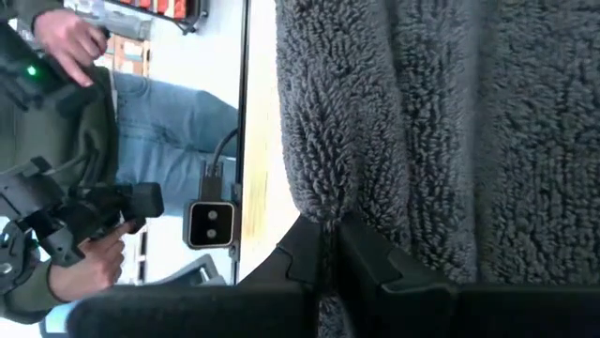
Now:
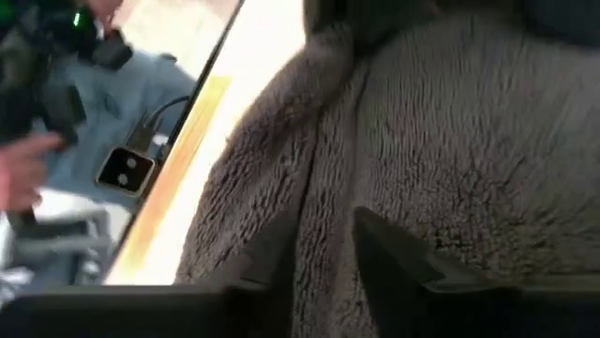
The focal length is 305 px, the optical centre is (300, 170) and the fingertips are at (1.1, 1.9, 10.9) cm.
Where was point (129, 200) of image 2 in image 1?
[226, 248]
